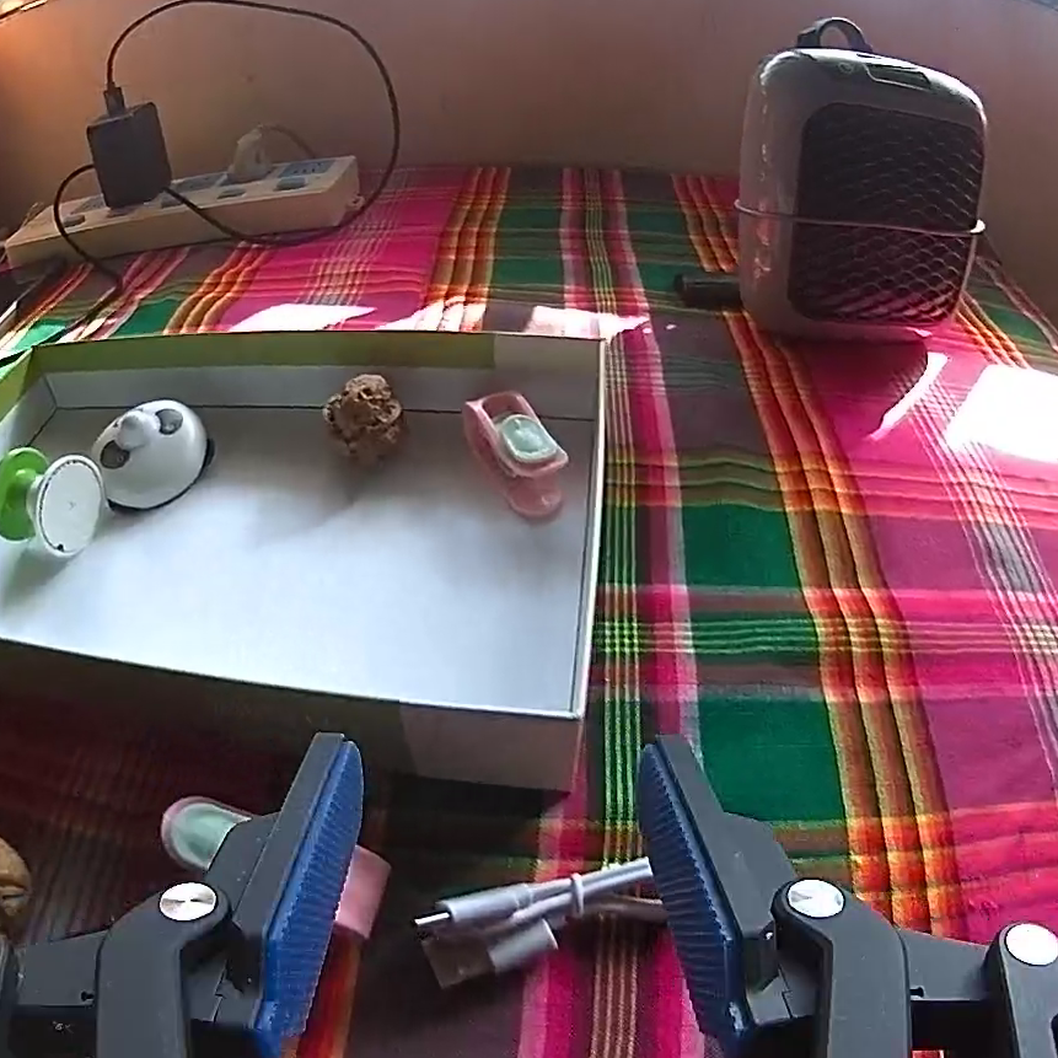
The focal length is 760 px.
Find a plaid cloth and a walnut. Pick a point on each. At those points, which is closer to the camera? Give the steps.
Plaid cloth: pixel (986, 675), depth ≈ 18.8 cm
Walnut: pixel (364, 414), depth ≈ 23.6 cm
Compare the depths: 18.8 < 23.6
Closer to the camera: plaid cloth
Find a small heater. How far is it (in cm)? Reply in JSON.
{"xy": [863, 154], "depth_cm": 24.1}
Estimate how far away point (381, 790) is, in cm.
17.6
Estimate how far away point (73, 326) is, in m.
0.355
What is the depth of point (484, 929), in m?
0.143
